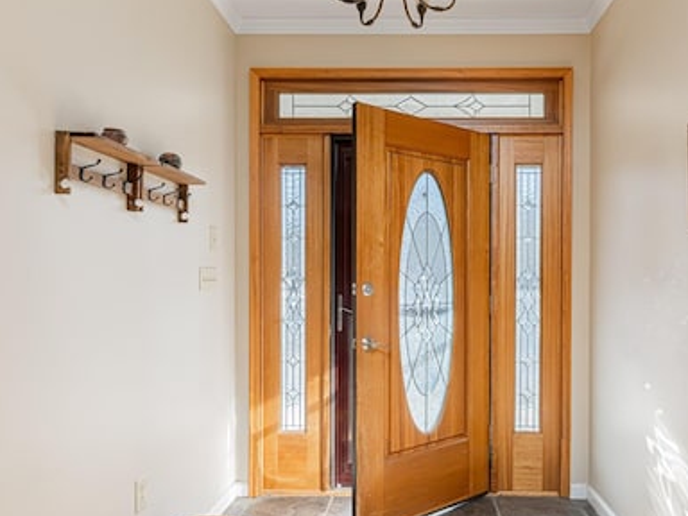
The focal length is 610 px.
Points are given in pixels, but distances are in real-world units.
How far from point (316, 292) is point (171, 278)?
40.0 inches

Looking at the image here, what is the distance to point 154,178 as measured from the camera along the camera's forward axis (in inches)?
93.6

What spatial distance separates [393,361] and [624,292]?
1.11 meters

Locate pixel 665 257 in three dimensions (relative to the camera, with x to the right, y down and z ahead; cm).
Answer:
(119, 0, 215)

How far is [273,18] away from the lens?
334 centimetres

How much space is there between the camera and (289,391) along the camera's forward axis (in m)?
3.38

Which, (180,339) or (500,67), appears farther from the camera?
(500,67)

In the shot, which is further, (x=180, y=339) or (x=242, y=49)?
(x=242, y=49)

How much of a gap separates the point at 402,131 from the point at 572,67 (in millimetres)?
1076

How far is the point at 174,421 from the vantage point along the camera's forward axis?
2.52 meters

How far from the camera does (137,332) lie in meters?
2.19

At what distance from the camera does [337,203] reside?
3.40m

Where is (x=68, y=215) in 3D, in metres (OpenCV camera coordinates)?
(-0.76, -0.12, 1.78)

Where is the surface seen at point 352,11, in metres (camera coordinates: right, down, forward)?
(0.05, -1.28, 3.21)

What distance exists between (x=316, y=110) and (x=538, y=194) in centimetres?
131

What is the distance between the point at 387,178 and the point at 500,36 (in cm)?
110

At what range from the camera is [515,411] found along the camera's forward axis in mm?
3281

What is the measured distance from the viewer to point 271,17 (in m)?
3.32

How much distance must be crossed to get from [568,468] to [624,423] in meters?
0.70

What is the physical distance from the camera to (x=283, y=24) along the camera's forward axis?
3341 millimetres
